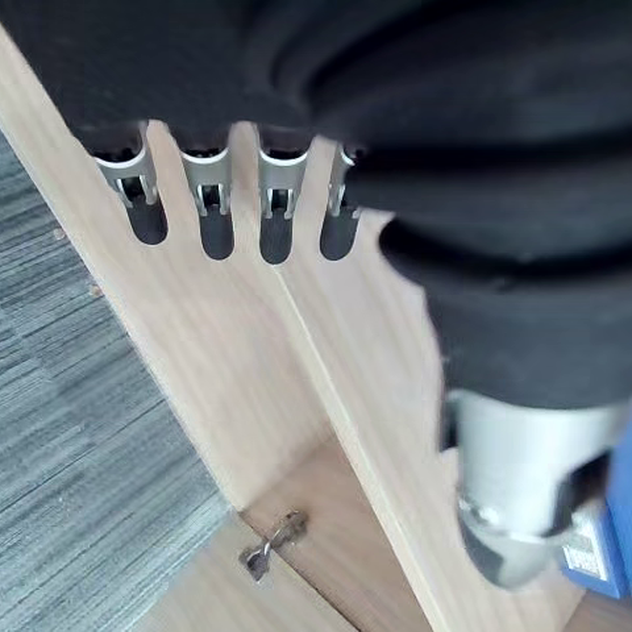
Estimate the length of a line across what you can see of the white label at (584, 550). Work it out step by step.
Real size: about 2.6 cm
Opposite edges: (564, 555), (601, 547)
Apparent size = sqrt((601 - 564)^2 + (555 - 547)^2) = 38 px
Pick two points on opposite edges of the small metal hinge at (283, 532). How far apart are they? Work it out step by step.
Real size: about 10.3 cm
Opposite edges: (248, 569), (304, 512)
Apparent size = sqrt((304 - 248)^2 + (569 - 512)^2) = 80 px
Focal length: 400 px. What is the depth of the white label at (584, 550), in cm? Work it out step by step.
Depth = focal length * real size / apparent size = 400 * 2.6 / 38 = 27.4 cm
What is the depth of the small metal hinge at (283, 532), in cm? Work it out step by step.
Depth = focal length * real size / apparent size = 400 * 10.3 / 80 = 51.5 cm
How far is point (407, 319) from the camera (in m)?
0.20
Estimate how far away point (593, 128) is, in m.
0.03
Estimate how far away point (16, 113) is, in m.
0.47
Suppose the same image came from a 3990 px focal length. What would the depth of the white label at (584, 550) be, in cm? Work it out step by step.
Depth = focal length * real size / apparent size = 3990 * 2.6 / 38 = 273.0 cm
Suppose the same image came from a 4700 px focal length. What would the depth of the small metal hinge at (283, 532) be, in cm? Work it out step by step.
Depth = focal length * real size / apparent size = 4700 * 10.3 / 80 = 605.1 cm
